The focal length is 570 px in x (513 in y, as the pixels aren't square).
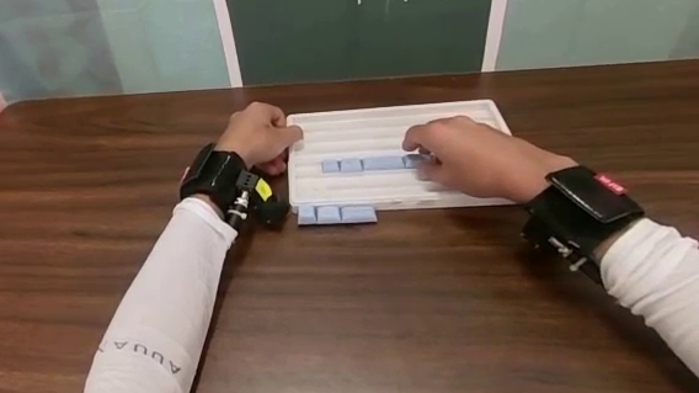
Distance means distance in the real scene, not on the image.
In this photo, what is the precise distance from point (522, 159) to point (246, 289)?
0.255 metres

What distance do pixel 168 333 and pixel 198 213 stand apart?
11.6 centimetres

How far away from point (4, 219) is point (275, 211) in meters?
0.303

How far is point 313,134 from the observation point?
0.641 m

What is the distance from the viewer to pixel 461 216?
1.889 ft

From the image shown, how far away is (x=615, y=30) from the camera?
72.1 centimetres

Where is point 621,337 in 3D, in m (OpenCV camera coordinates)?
(0.191, 0.110, 0.501)

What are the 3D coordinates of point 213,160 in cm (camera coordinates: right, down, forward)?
(-12.3, -3.4, 51.2)

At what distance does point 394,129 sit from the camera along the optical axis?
2.116ft

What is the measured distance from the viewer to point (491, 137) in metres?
0.513

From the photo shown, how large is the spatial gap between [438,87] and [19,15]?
1.751 feet

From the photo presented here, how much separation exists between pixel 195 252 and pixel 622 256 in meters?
0.302

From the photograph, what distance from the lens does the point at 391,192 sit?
0.585 metres

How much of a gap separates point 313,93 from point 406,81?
0.115m

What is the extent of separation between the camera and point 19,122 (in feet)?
2.284

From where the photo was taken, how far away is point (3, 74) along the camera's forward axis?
686 millimetres

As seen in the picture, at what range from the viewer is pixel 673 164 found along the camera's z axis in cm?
62.6

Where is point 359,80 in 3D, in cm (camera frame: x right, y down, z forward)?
(1.4, -16.2, 73.2)
